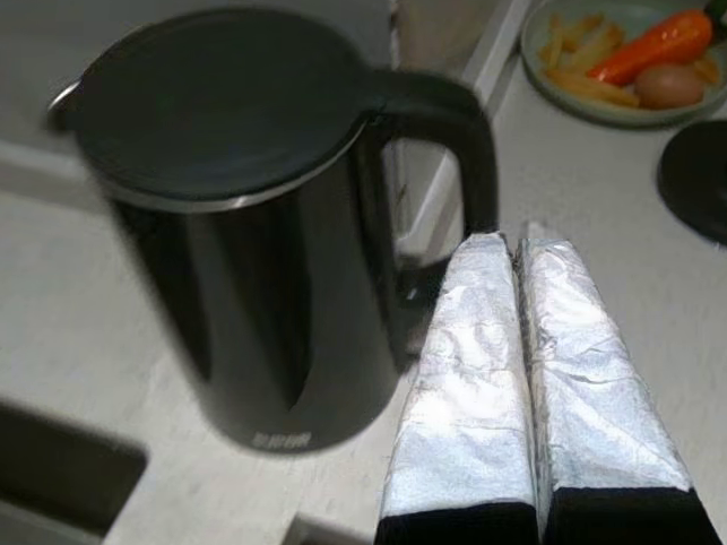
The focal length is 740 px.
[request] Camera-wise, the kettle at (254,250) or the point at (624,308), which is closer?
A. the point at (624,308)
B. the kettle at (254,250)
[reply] B
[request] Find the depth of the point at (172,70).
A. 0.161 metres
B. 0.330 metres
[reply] B
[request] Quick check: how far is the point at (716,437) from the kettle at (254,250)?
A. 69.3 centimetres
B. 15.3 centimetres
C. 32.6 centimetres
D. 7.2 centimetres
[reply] C
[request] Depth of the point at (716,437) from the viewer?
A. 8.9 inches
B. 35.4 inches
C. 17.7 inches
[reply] C
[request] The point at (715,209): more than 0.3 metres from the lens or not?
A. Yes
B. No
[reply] A
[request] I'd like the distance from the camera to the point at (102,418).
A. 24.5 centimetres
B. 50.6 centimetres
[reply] B
